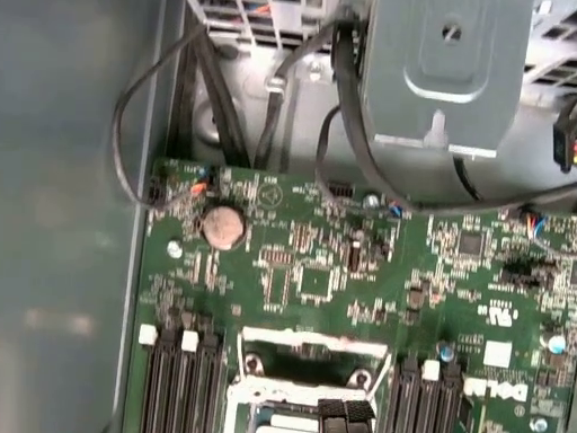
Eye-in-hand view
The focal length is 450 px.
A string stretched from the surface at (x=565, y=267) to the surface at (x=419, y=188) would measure 3.2 in.
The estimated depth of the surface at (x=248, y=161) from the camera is 9.3 in.
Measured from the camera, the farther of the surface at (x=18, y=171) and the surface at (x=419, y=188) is the surface at (x=419, y=188).
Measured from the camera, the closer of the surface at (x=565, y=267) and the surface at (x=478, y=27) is the surface at (x=478, y=27).
